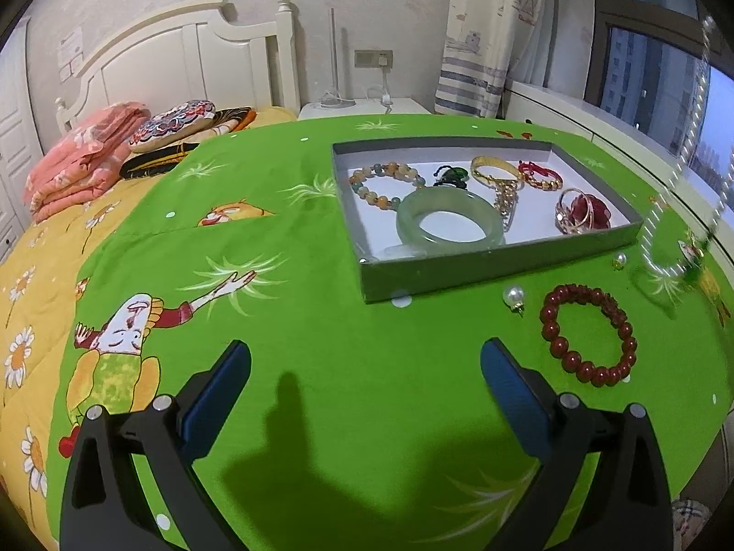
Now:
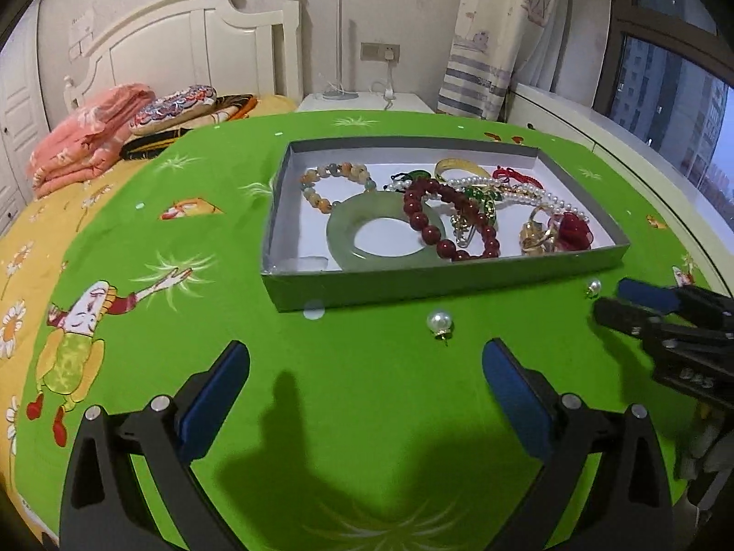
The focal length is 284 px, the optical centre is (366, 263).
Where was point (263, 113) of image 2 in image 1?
[264, 124]
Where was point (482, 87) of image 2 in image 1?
[477, 87]
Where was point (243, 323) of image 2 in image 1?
[328, 319]
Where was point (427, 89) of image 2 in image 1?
[422, 92]
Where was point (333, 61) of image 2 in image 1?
[328, 70]
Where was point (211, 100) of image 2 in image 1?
[211, 114]
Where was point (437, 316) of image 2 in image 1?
[512, 291]
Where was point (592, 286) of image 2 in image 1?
[619, 259]
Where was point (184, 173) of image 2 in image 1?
[213, 180]
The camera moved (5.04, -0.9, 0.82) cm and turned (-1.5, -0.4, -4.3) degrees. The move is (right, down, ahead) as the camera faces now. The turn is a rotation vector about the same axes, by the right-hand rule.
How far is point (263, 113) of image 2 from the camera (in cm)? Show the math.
In image 1: (264, 124)
Lens distortion: too large to triangulate
Depth by eye ≈ 93.6 cm
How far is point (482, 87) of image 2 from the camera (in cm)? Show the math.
In image 1: (477, 87)
Lens distortion: too large to triangulate
Depth by eye ≈ 82.0 cm
